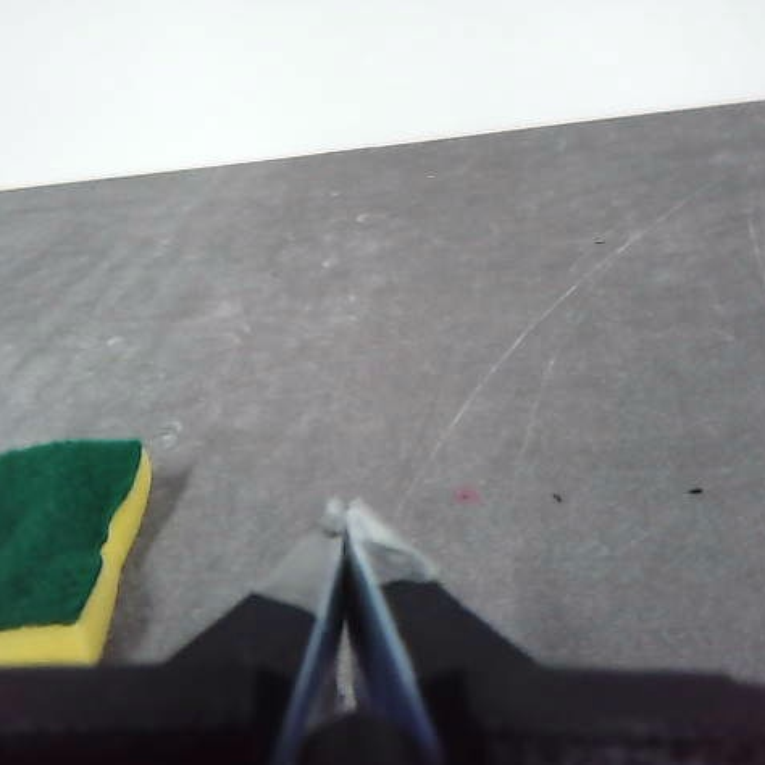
### What two moves in the plane at right angles to the fingers would put the TCP in line with the sponge near (37,557)? Round it. Answer in a sentence.
Go 11 cm left and 8 cm down.

### How much further along its pointing direction must the tool tip go to reach the level of the sponge near (37,557)? Round it. Tell me briefly.
Something like 11 cm.

